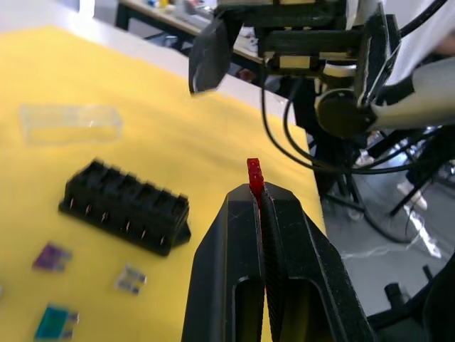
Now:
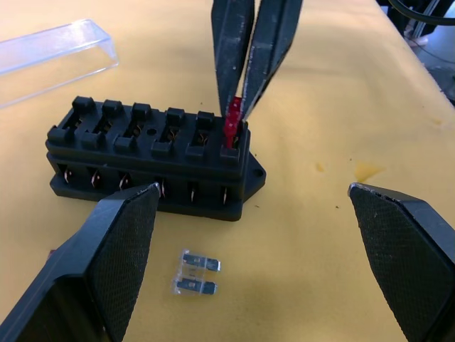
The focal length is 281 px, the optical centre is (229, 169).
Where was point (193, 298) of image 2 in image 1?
[124, 294]
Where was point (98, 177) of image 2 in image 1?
[90, 209]
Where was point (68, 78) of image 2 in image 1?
[85, 138]
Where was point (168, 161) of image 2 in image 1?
[136, 210]
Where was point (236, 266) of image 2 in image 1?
[155, 284]
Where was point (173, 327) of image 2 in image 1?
[107, 306]
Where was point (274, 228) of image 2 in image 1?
[186, 269]
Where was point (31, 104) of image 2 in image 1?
[55, 149]
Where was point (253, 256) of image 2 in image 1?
[167, 281]
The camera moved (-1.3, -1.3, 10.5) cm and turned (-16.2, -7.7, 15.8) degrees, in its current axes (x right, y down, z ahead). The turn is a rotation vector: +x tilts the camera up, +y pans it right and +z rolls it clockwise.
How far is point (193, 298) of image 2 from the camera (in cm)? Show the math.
Same point in image 1: (124, 294)
Lens distortion: small
With the camera's turn undone = (124, 294) rotated by (16.2, 7.7, -15.8) degrees = (195, 221)
Disparity in y = 221 - 298 = -77 px
Pixels from centre = 221 - 169 = 52 px
Depth = (focal length * move down - pixels from centre * move ahead) / disparity = (281 * (-1.3) - 52 * 10.5) / (-77) = (-365.3 - 546) / (-77) = -911.3 / (-77) = 11.8 cm
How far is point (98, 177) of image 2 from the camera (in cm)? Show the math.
Same point in image 1: (90, 209)
Lens distortion: small
With the camera's turn undone = (90, 209) rotated by (16.2, 7.7, -15.8) degrees = (140, 159)
Disparity in x = 140 - 98 = 42 px
Pixels from centre = 140 - 229 = -89 px
Depth = (focal length * move right - pixels from centre * move ahead) / disparity = (281 * (-1.3) - (-89) * 10.5) / 42 = (-365.3 - (-934.5)) / 42 = 569.2 / 42 = 13.6 cm
